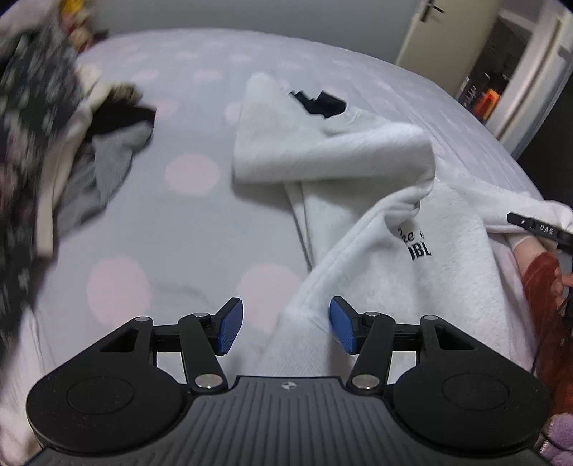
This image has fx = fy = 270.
Between pixel 149,133 and pixel 67,233, the one that comes first in depth is pixel 67,233.
Of pixel 396,117 and pixel 306,228, nearest the camera position is pixel 306,228.
Pixel 204,82 sits 470 mm from the camera.
In camera coordinates, pixel 304,63 has a depth of 699 mm.
Pixel 314,21 is at a depth of 1409 mm.
